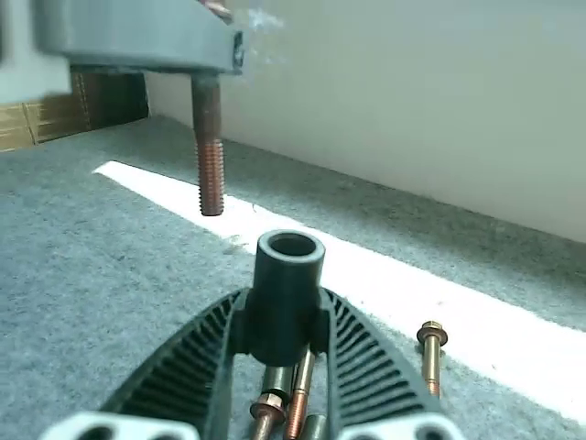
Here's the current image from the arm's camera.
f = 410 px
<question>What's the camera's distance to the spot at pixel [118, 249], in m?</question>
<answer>0.378 m</answer>
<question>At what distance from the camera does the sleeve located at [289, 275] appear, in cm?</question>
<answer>10.8 cm</answer>
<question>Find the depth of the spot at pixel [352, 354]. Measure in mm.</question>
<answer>96 mm</answer>
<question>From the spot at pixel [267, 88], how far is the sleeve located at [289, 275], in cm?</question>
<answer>50.2 cm</answer>
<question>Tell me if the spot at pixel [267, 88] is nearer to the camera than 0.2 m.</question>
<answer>no</answer>
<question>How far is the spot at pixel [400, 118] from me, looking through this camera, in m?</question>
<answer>0.472 m</answer>
